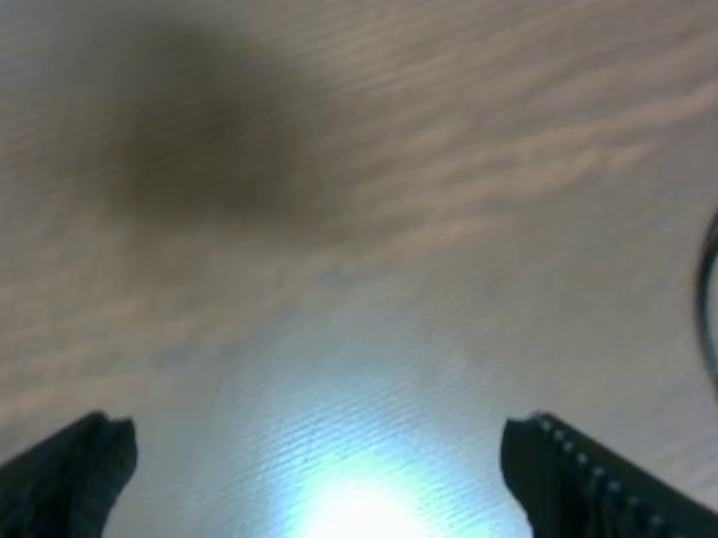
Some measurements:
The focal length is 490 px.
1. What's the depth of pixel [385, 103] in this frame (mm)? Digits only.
244
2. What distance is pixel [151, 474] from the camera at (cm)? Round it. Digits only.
21
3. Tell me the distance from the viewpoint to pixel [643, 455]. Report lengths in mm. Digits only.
257
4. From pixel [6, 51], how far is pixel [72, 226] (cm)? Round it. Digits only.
9
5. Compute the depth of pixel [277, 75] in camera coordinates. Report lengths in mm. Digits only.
236
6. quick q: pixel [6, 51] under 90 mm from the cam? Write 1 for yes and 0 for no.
0
